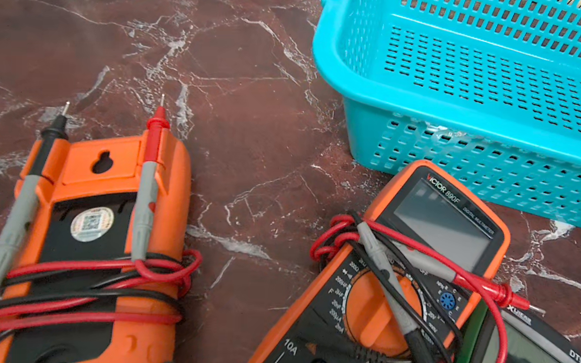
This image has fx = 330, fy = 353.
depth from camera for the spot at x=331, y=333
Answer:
6.5 inches.
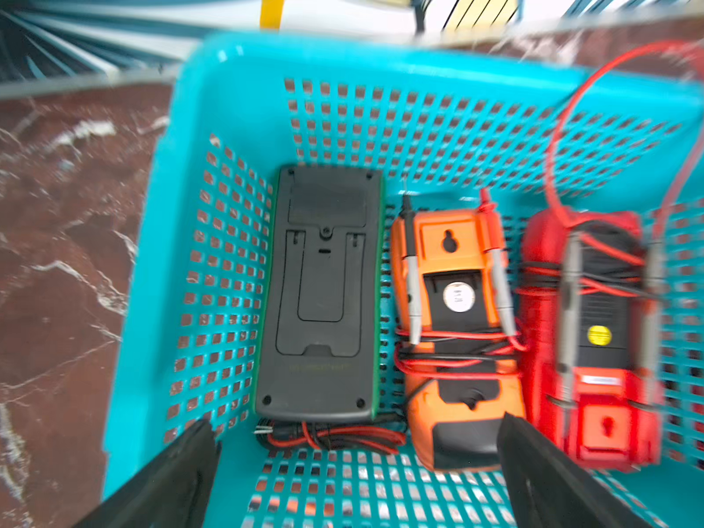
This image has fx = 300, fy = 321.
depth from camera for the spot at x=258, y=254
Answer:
8.8 inches.
